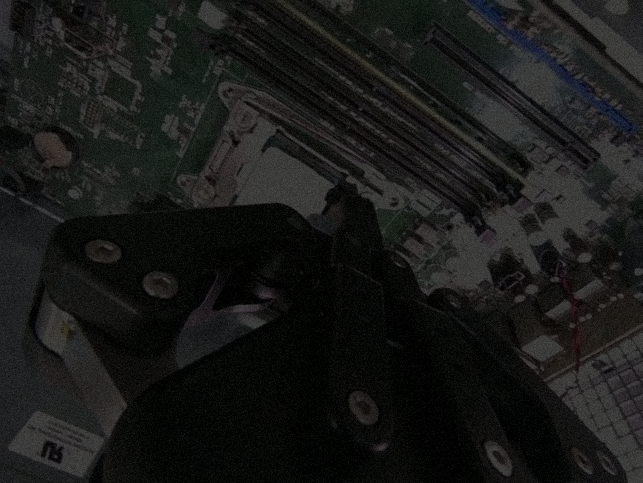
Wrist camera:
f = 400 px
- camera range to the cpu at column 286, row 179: 20 cm
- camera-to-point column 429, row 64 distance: 16 cm
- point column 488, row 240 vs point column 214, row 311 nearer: Point column 214, row 311
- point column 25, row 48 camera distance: 19 cm
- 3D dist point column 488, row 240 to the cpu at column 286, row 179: 10 cm
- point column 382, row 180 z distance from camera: 19 cm
